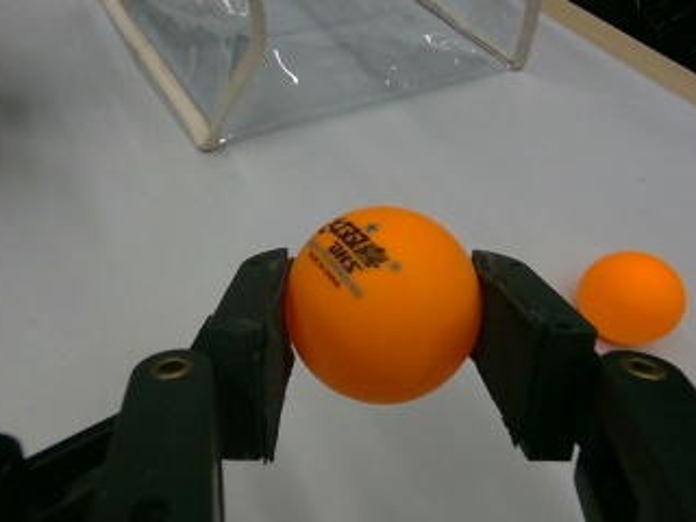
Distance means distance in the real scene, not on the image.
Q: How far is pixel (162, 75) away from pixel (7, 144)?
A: Around 9.7 cm.
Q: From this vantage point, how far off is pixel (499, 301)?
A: About 8.4 cm from the camera.
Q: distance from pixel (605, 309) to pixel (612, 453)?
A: roughly 14.6 cm
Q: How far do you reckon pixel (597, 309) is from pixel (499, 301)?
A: It comes to 14.0 cm.
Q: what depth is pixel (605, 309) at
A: I'd estimate 19.6 cm.
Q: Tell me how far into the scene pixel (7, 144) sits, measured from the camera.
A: Approximately 25.1 cm.
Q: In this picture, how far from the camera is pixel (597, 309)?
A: Somewhere near 20.0 cm.
